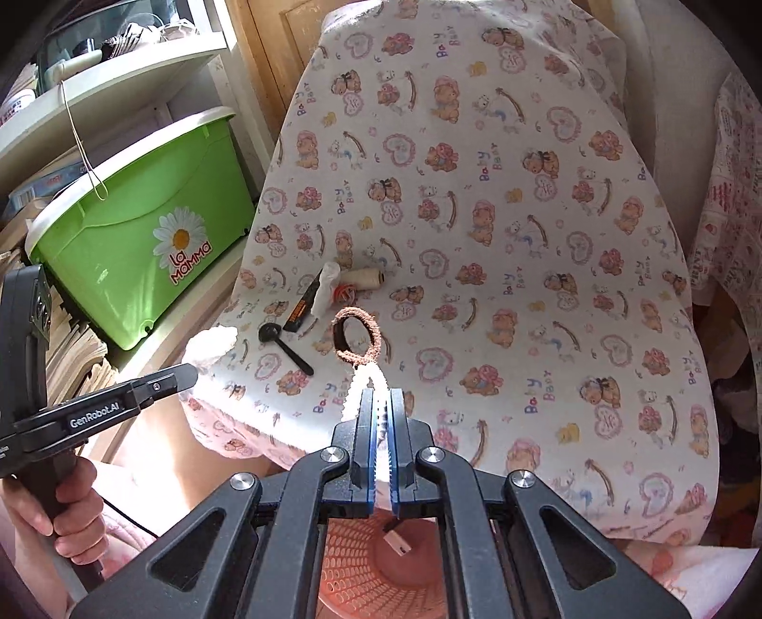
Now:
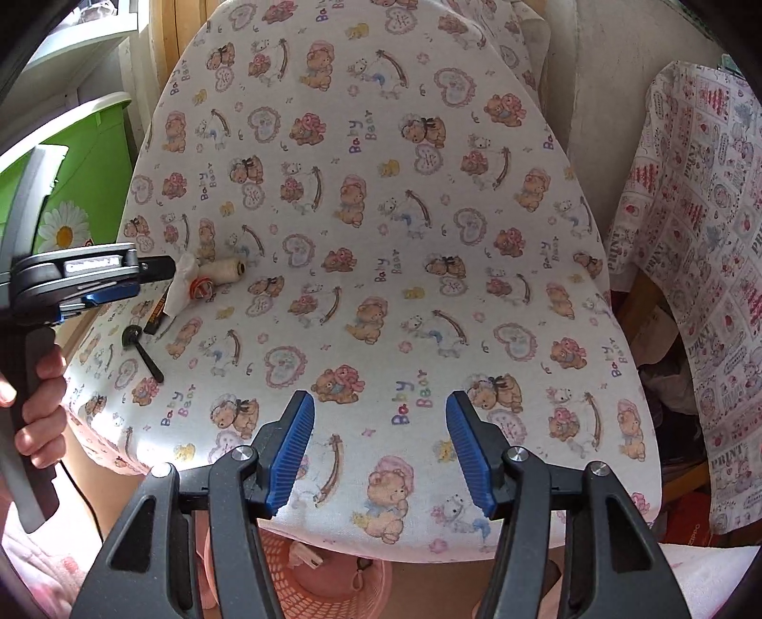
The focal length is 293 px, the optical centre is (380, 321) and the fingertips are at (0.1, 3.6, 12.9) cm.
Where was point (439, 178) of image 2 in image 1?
[554, 205]
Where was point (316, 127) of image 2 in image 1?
[449, 156]
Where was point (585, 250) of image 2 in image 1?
[671, 269]
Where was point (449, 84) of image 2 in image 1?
[559, 122]
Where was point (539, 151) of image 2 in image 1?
[634, 182]
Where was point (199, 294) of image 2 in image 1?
[342, 298]
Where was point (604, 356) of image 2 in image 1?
[683, 366]
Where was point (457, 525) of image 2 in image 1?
[569, 493]
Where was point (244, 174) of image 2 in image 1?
[382, 193]
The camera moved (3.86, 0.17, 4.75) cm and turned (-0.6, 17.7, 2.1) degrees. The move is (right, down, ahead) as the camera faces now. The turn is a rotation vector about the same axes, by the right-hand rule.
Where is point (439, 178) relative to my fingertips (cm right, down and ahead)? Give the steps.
In image 1: (554, 205)
Lens distortion: too large to triangulate
Estimated depth: about 23.6 cm
Right of the camera: about 5.2 cm
Down from the camera: about -12.7 cm
Offset = (right, down, depth) - fingertips = (5.2, -12.7, 23.6) - (0.1, 3.6, 12.9) = (5.1, -16.3, 10.7) cm
Between the fingers? no
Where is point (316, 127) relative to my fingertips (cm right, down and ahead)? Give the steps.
In image 1: (449, 156)
Lens distortion: too large to triangulate
Estimated depth: about 20.8 cm
Right of the camera: about -5.5 cm
Down from the camera: about -16.7 cm
Offset = (right, down, depth) - fingertips = (-5.5, -16.7, 20.8) - (0.1, 3.6, 12.9) = (-5.6, -20.3, 7.9) cm
Between the fingers? no
